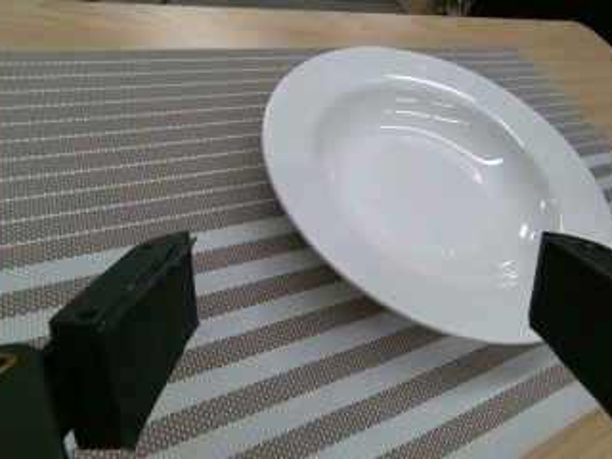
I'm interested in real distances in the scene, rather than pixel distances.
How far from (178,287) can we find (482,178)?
0.236 m

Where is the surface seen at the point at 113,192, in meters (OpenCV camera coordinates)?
(-0.094, -0.018, 0.208)

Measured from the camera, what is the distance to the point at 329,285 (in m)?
0.206

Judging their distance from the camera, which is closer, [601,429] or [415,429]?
[415,429]

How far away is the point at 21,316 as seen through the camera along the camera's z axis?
6.52 inches

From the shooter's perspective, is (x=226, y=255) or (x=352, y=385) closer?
(x=352, y=385)

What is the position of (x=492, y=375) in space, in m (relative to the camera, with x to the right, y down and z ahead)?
(0.093, 0.073, 0.201)

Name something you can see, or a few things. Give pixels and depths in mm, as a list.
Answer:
- plate (429, 180): 259 mm

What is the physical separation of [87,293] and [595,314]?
91 millimetres

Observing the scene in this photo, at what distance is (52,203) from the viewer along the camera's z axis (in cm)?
19.7

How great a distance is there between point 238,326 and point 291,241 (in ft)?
0.173

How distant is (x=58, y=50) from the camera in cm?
25.6

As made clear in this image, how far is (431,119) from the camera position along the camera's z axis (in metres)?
0.276

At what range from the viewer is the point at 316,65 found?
9.80 inches

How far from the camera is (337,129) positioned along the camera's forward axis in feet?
0.802

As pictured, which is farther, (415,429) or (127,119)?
(127,119)

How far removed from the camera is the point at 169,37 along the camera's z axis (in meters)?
0.290

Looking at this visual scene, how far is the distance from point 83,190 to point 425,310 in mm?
169
